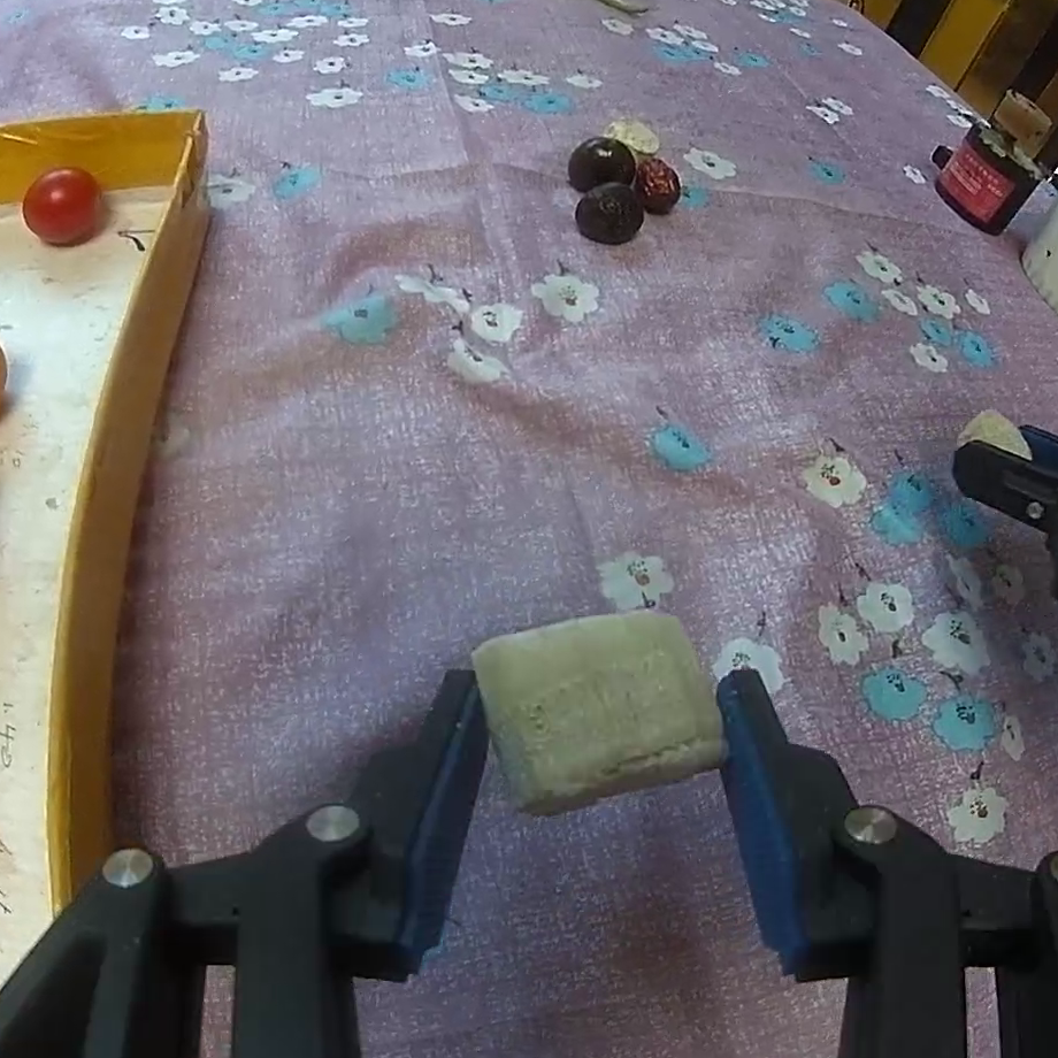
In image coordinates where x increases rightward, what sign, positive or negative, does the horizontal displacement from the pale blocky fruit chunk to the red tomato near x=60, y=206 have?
negative
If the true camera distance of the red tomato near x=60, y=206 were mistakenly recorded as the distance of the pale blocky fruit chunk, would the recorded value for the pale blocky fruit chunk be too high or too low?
too high
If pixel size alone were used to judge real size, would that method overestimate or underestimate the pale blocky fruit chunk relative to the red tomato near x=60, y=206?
overestimate
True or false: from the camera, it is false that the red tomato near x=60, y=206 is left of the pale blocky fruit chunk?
false
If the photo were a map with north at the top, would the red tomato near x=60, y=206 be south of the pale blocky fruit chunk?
no
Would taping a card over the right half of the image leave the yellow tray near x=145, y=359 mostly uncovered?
yes
